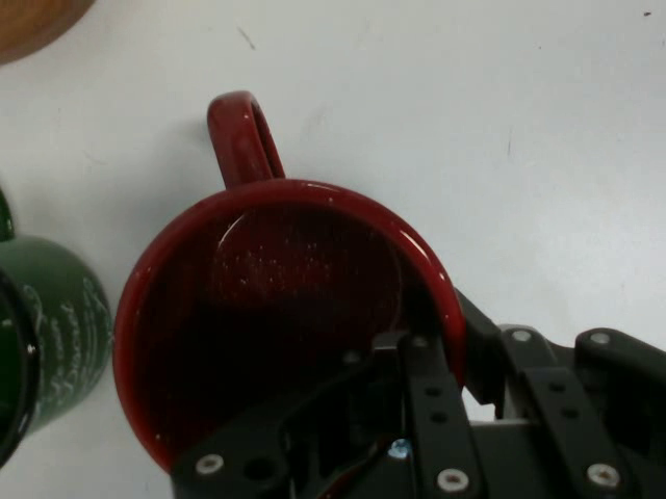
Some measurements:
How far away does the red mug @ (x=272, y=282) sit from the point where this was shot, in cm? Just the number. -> 22.7
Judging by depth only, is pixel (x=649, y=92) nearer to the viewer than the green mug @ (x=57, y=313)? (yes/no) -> no
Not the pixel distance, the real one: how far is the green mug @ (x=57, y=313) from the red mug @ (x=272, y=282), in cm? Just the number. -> 7.5
